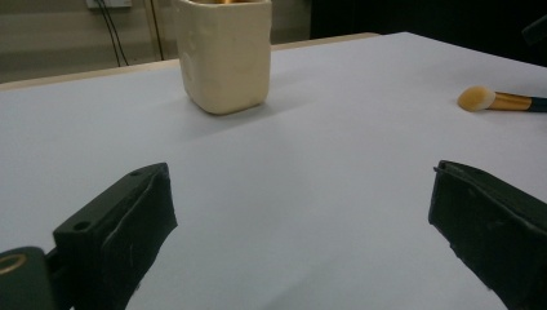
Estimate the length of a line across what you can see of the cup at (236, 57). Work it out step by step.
Real size ≈ 9.6 cm
Endpoints: (179, 57), (270, 57)
Size in the image = 270 - 179 = 91 px
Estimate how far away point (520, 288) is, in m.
0.062
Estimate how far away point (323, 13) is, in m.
1.392
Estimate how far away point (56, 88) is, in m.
0.345
